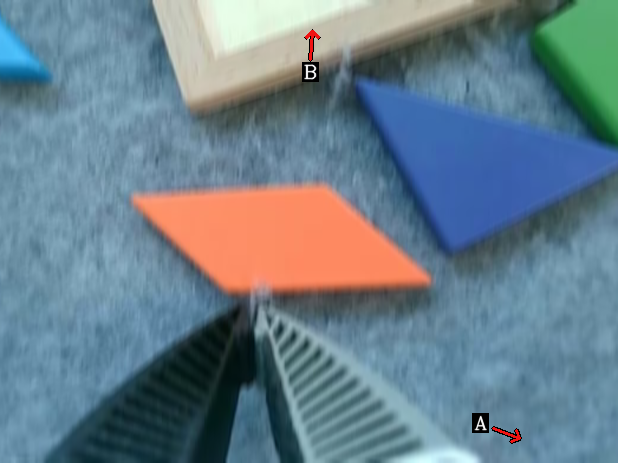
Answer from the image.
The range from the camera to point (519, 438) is 12.7cm.
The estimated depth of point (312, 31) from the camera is 12.9cm.
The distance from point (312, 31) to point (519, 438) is 10.8cm.
